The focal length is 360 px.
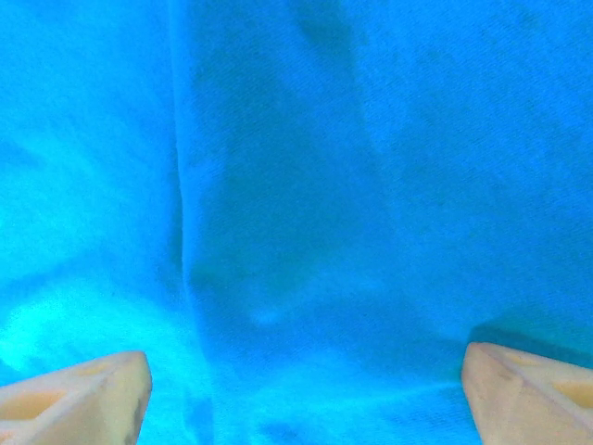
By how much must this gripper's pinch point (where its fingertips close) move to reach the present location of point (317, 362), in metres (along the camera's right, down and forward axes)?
(0.004, 0.004, 0.011)

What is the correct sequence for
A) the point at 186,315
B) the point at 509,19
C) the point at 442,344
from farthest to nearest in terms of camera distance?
the point at 186,315 > the point at 442,344 > the point at 509,19

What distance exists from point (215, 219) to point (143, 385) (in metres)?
0.047

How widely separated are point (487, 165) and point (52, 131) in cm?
12.8

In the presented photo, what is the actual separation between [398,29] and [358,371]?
3.48 inches

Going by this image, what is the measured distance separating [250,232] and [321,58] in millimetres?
48

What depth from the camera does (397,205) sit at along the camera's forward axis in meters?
0.091

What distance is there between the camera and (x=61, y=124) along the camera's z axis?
0.370 ft

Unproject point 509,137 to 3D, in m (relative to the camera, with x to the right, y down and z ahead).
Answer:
(0.047, -0.019, 0.080)

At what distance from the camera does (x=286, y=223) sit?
9.8 centimetres

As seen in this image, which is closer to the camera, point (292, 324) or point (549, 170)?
point (549, 170)

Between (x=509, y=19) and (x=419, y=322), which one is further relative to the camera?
(x=419, y=322)

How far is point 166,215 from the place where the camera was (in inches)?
4.33

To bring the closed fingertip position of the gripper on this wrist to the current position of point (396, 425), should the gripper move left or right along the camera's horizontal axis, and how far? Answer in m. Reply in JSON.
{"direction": "right", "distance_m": 0.028}

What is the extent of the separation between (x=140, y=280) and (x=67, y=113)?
5.7 cm

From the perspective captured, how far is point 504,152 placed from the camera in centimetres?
8.1

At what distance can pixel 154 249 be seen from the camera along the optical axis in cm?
11.5

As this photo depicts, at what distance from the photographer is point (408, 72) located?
0.272ft

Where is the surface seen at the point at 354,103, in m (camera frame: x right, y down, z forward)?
(0.013, -0.029, 0.087)

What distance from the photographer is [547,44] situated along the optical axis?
0.075 m

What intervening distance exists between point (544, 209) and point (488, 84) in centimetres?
3.1

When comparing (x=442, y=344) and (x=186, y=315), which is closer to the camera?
(x=442, y=344)

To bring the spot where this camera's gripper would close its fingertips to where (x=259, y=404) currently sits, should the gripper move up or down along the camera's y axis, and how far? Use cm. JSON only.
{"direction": "down", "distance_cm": 2.3}

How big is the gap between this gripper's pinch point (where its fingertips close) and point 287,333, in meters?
0.014

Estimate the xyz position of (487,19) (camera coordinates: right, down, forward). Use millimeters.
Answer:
(40, -44, 77)

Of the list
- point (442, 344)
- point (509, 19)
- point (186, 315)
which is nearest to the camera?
point (509, 19)

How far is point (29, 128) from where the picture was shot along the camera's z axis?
11.7 cm
